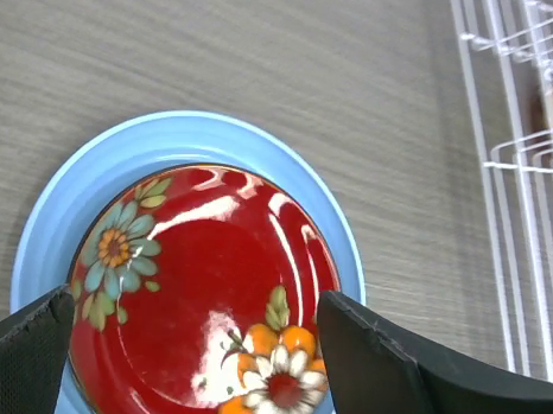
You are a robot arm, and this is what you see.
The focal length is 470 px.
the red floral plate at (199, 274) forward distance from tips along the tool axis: 62 millimetres
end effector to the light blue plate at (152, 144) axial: 117 millimetres
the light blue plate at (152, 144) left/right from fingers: Left: 26 millimetres
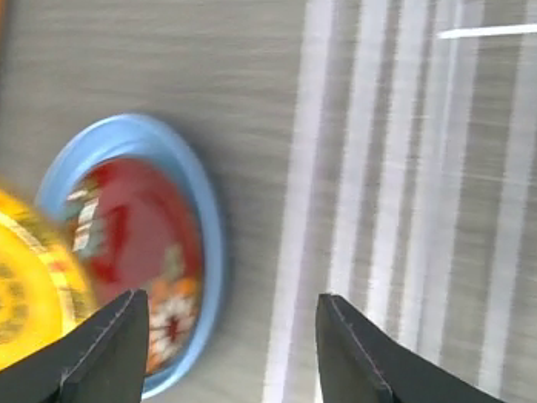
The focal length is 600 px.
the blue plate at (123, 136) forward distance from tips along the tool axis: 248 millimetres
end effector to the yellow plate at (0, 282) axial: 82 millimetres
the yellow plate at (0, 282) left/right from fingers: Left: 112 millimetres
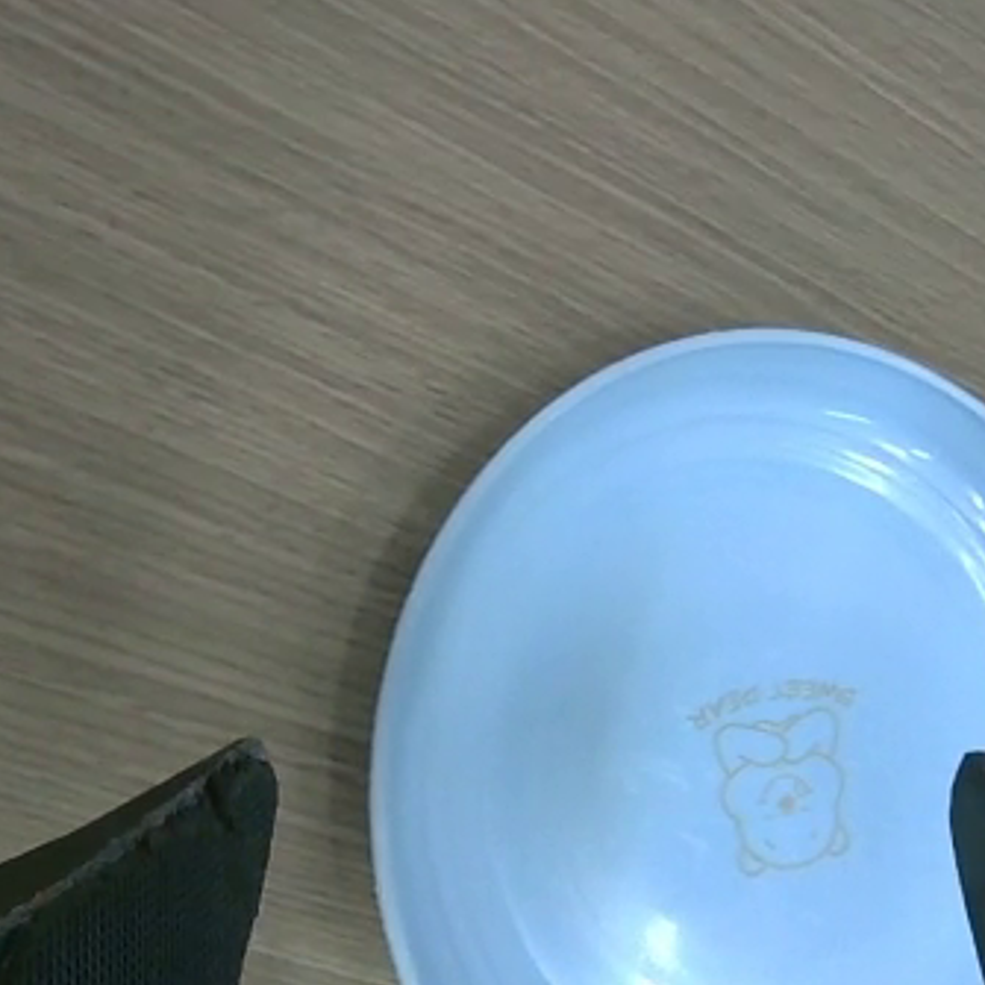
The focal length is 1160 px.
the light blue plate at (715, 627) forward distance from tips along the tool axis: 90 millimetres
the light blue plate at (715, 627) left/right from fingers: Right: 19 millimetres
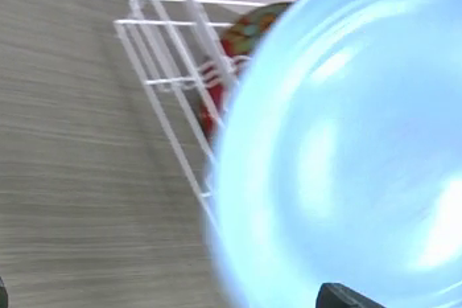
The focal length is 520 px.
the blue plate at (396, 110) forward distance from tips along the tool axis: 104 millimetres
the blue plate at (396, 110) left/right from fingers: Right: 102 millimetres
